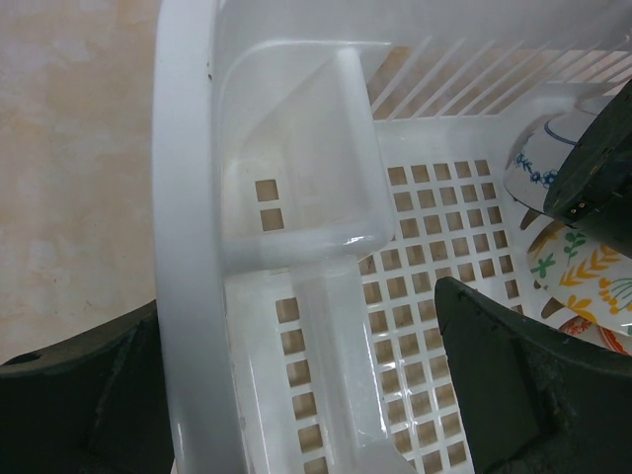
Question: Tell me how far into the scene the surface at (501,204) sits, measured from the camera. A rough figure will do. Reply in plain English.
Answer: Relative to the camera, the surface at (501,204) sits at a depth of 12in.

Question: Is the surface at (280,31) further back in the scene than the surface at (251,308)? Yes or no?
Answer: No.

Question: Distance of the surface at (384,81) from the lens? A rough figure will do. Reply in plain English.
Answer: From the viewpoint of this photo, the surface at (384,81) is 9in away.

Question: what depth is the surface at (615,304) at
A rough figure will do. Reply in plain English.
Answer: Measured from the camera, the surface at (615,304) is 9in away.

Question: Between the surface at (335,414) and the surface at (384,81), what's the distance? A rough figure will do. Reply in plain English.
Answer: The distance from the surface at (335,414) to the surface at (384,81) is 8in.

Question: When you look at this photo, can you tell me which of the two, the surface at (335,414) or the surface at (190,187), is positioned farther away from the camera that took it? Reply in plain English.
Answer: Comparing how far the surface at (335,414) and the surface at (190,187) are from the camera, the farther is the surface at (335,414).

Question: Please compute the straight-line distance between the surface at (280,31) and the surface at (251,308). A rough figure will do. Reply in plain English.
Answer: The 3D distance between the surface at (280,31) and the surface at (251,308) comes to 6in.

